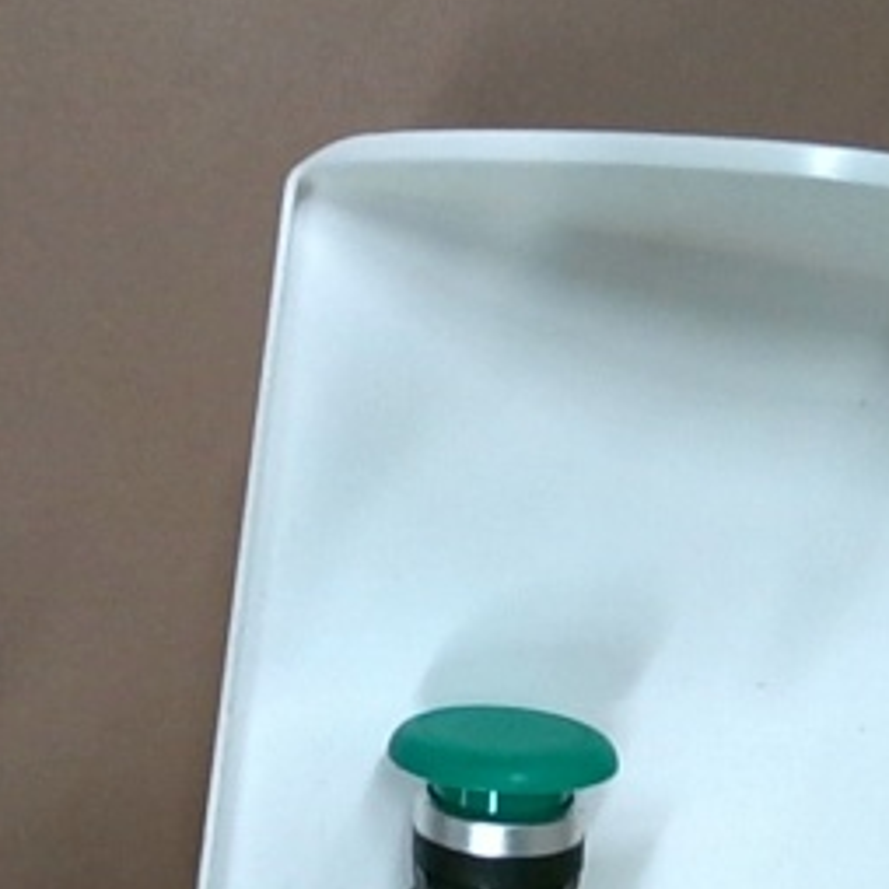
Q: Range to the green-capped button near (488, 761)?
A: The green-capped button near (488, 761) sits about 0.220 m away.
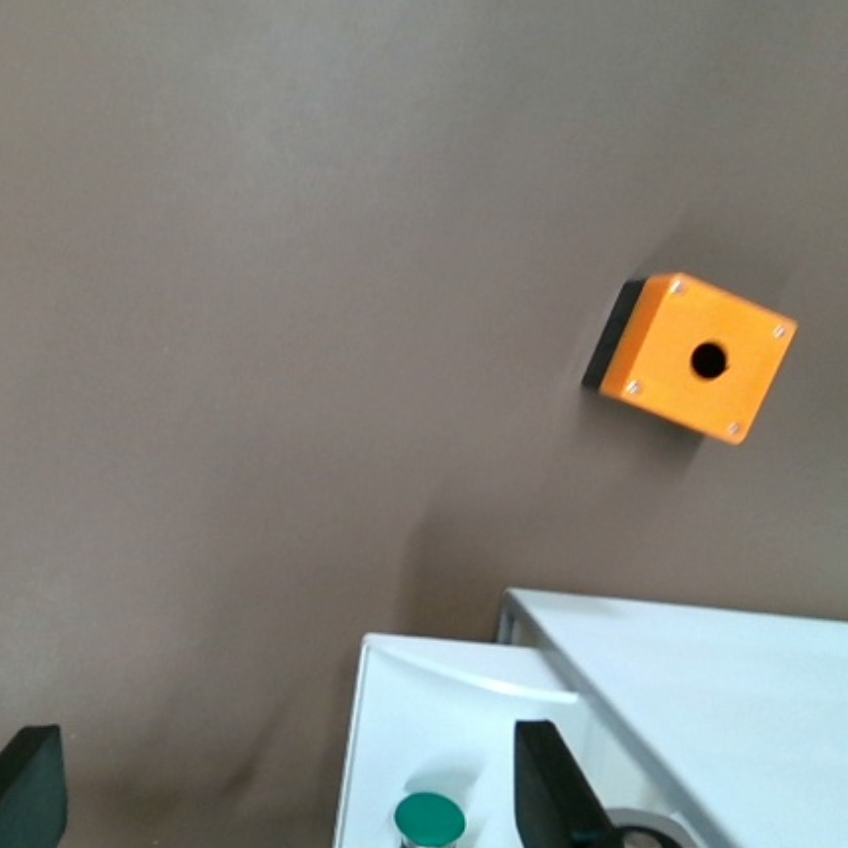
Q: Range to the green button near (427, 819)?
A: The green button near (427, 819) sits about 0.429 m away.
